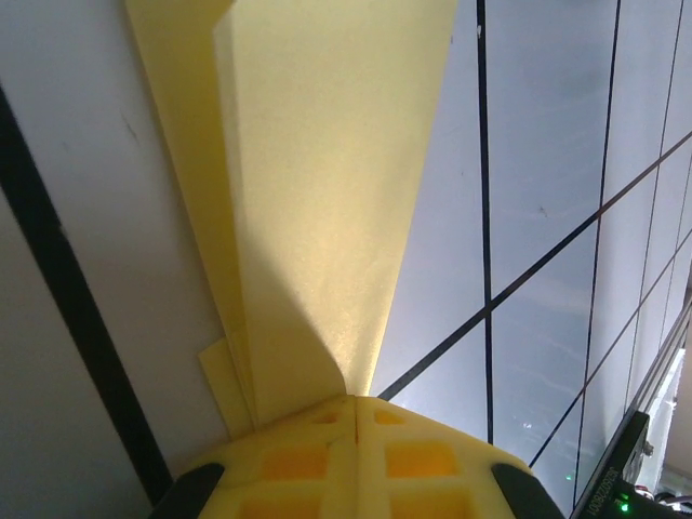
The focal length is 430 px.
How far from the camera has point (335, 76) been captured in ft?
0.247

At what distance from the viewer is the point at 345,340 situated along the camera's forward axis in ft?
0.292

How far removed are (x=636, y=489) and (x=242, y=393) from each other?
375mm

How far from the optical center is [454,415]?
13.2 cm

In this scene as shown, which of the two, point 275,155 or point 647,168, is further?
point 647,168

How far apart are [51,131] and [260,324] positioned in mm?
41

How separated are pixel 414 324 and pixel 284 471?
5.0 centimetres

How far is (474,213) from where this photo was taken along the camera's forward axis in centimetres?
11.7

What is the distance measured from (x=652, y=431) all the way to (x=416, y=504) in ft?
1.690

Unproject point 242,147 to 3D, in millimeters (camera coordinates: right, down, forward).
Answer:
(-15, -17, 65)

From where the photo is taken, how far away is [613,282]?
0.762 ft

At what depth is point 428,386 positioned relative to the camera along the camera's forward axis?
11.8 cm

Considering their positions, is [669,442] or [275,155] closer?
[275,155]

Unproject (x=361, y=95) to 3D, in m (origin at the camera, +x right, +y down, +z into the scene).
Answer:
(0.003, -0.031, 0.081)

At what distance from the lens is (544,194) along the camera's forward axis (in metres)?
0.147

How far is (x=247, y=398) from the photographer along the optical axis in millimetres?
76

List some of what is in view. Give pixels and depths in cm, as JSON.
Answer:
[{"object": "paper", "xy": [314, 194], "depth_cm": 7.7}]

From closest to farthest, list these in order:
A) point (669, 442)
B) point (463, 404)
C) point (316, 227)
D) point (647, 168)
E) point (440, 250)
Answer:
1. point (316, 227)
2. point (440, 250)
3. point (463, 404)
4. point (647, 168)
5. point (669, 442)
